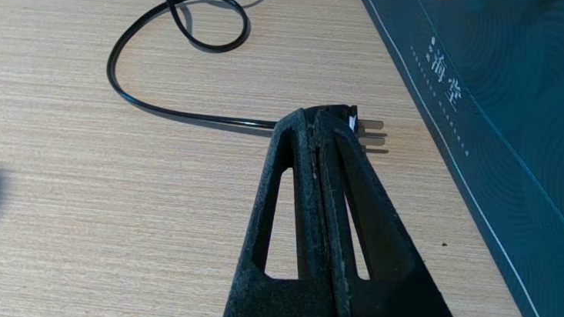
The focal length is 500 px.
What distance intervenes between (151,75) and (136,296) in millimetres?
152

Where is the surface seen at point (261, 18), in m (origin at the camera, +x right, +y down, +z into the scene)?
(-0.015, -0.102, 0.358)

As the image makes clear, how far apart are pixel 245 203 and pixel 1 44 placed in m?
0.220

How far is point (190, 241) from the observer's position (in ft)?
0.809

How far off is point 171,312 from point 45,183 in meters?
0.107

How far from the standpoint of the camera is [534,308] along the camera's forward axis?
0.720 feet

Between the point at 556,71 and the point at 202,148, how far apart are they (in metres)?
0.180

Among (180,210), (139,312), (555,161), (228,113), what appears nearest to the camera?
(555,161)

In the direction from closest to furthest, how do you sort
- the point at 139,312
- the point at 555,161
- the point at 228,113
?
1. the point at 555,161
2. the point at 139,312
3. the point at 228,113

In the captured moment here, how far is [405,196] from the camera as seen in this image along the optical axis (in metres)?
0.269

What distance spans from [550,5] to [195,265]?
0.185 metres

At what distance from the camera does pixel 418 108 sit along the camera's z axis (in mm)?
302

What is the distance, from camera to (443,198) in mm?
269

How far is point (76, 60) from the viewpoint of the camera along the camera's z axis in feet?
1.084

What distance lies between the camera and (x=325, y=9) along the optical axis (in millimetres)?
364

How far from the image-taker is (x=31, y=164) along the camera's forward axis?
27.5cm

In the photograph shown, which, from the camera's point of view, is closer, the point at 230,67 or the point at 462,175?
the point at 462,175

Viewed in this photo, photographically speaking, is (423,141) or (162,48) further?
(162,48)

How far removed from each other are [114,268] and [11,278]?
0.048 meters

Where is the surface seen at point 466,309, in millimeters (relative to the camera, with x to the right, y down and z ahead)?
(85, 70, 233)

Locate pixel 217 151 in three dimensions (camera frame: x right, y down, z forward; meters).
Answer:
(-0.037, -0.004, 0.283)

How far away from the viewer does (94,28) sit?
351 mm

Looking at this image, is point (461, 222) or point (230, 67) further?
point (230, 67)
